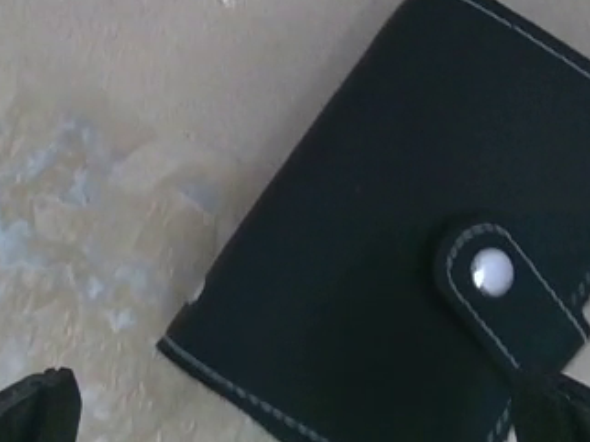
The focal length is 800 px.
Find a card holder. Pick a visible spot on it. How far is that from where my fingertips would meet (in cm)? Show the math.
Where the fingertips would meet: at (296, 363), depth ≈ 14.8 cm
Card holder: at (422, 321), depth ≈ 17.3 cm
Forward = object depth − fingertip depth = 17.3 − 14.8 = 2.5 cm
Right of the fingertips ≈ 2.7 cm
Down from the fingertips ≈ -0.5 cm
Distance = √(forward² + right² + down²) = √(2.5² + 2.7² + (-0.5)²) = 3.7 cm
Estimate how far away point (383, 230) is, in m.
0.173
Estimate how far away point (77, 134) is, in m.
0.193
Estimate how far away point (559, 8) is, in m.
0.200
